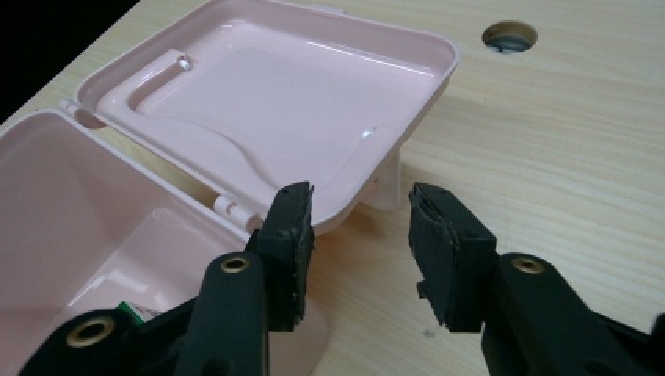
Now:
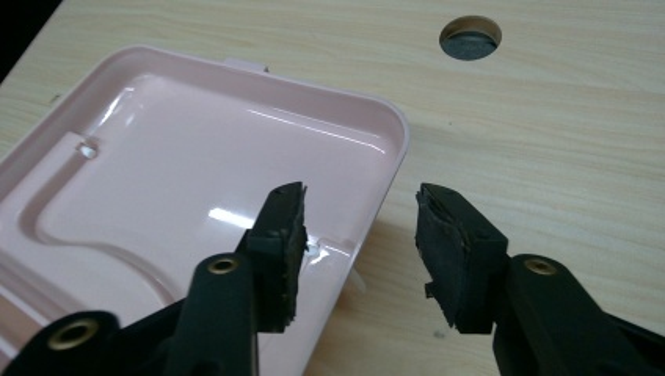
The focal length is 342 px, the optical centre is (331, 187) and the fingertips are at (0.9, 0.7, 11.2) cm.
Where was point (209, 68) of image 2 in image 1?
[295, 12]
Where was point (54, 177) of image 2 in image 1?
[157, 76]
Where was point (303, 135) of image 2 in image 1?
[364, 66]
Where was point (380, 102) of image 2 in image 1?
[438, 37]
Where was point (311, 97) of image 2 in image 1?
[378, 35]
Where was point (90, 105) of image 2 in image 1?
[191, 33]
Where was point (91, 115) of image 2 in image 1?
[191, 40]
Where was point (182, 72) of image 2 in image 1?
[271, 17]
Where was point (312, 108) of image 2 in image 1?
[377, 46]
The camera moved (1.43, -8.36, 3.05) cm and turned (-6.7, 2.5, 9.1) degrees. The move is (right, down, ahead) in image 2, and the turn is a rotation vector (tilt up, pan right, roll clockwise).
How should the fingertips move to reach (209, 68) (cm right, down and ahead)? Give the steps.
Match in image 1: (295, 12)
Lens distortion: small
Without the rotation = (295, 12) rotated by (6.7, -2.5, -9.1) degrees = (244, -33)
Parallax in y = -33 − 68 = -101 px
Pixels from centre = -33 − 187 = -220 px
Depth = (focal length × move down − pixels from centre × move ahead) ÷ parallax = (342 × (-8.36) − (-220) × 3.05) ÷ (-101) = (-2859.12 − (-671)) ÷ (-101) = -2188.12 ÷ (-101) = 21.7 cm
Right of the camera = (x − centre x) × depth ÷ focal length = (209 − 331) × 21.7 ÷ 342 = -7.7 cm
Down from the camera = (y − centre y) × depth ÷ focal length = (68 − 187) × 21.7 ÷ 342 = -7.6 cm
From the fingertips = (right, down, depth) − fingertips = (-7.7, -7.6, 21.7) − (0.9, 0.7, 11.2) = (-8.6, -8.3, 10.5) cm
If I closed now, would that point be between the fingertips? no
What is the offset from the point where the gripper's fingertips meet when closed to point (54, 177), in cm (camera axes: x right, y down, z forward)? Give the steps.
Match in image 1: (157, 76)
Lens distortion: small
Without the rotation = (157, 76) rotated by (6.7, -2.5, -9.1) degrees = (110, 59)
Parallax in y = 59 − 177 = -118 px
Pixels from centre = 59 − 187 = -128 px
Depth = (focal length × move down − pixels from centre × move ahead) ÷ parallax = (342 × (-8.36) − (-128) × 3.05) ÷ (-118) = (-2859.12 − (-390.4)) ÷ (-118) = -2468.72 ÷ (-118) = 20.9 cm
Right of the camera ≈ -17.2 cm
Down from the camera ≈ -0.6 cm
From the fingertips = (right, down, depth) − fingertips = (-17.2, -0.6, 20.9) − (0.9, 0.7, 11.2) = (-18.1, -1.3, 9.7) cm
If I closed now, would that point be between the fingertips? no
